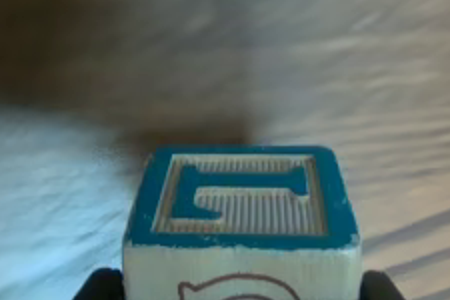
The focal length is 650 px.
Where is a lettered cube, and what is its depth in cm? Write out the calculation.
Position in the image: (245, 243)
Opposite edges: (127, 293), (357, 293)
Apparent span = 357 - 127 = 230 px
Actual span ≈ 2.9 cm
Depth = focal length * actual span / apparent span = 650 * 2.9 / 230 = 8.2 cm
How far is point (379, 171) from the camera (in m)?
0.140
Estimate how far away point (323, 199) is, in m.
0.090
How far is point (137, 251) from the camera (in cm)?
8.0
